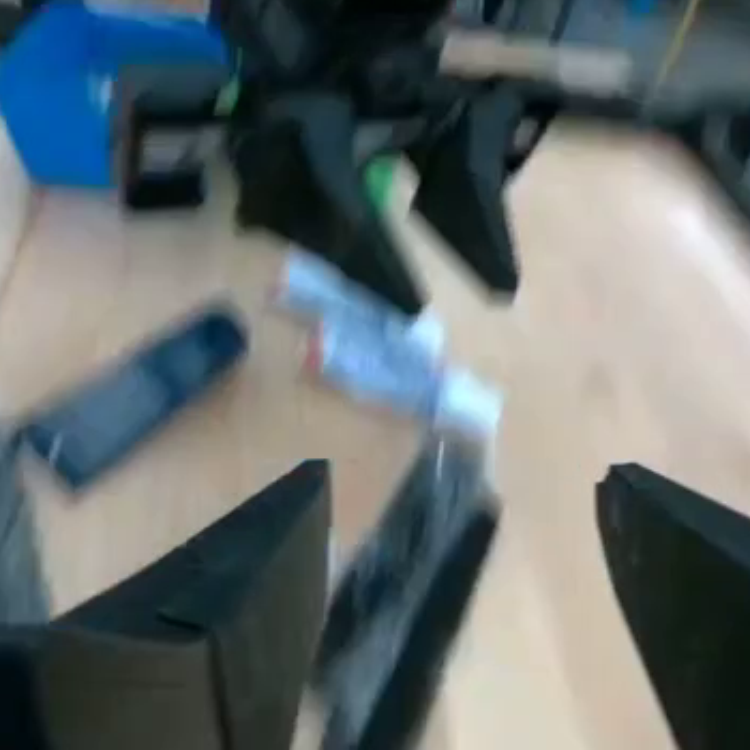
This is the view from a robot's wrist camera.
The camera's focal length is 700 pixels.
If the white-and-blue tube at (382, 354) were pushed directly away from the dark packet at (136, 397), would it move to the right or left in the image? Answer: right
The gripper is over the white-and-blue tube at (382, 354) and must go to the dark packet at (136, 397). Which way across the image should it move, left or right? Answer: left
